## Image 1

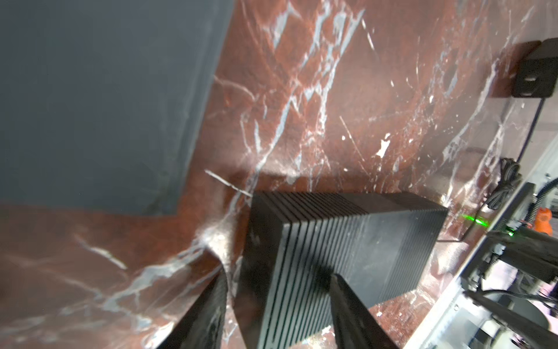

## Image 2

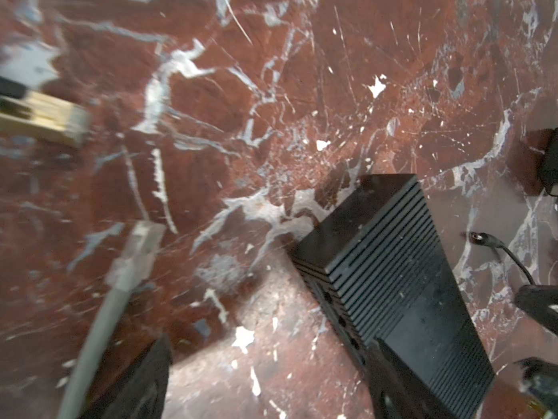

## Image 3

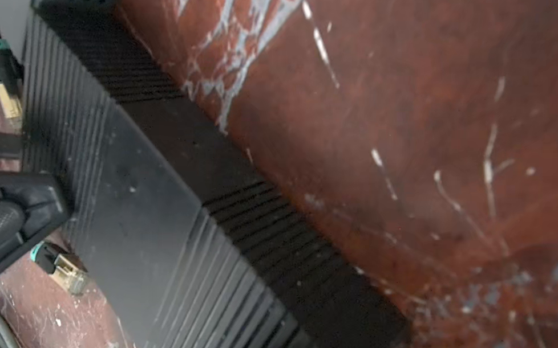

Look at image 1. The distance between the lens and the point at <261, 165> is 0.09 m.
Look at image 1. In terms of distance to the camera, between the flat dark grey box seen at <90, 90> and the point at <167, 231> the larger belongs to the point at <167, 231>.
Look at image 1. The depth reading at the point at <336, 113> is 0.10 m.
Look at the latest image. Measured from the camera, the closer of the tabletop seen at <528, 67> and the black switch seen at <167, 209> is the tabletop.
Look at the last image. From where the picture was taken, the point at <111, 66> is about 0.12 m away.
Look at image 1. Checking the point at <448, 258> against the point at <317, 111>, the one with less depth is the point at <317, 111>.
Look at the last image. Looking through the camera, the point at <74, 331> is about 0.23 m away.
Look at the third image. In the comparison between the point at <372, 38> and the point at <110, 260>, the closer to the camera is the point at <372, 38>.
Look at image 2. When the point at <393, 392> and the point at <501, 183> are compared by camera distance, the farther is the point at <501, 183>.
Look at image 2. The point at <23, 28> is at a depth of 0.08 m.
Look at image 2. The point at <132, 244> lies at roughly 0.09 m from the camera.
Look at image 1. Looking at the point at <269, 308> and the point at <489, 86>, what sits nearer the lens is the point at <269, 308>.
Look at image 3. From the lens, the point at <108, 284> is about 0.13 m away.
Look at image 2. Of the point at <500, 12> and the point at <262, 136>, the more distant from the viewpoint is the point at <500, 12>.
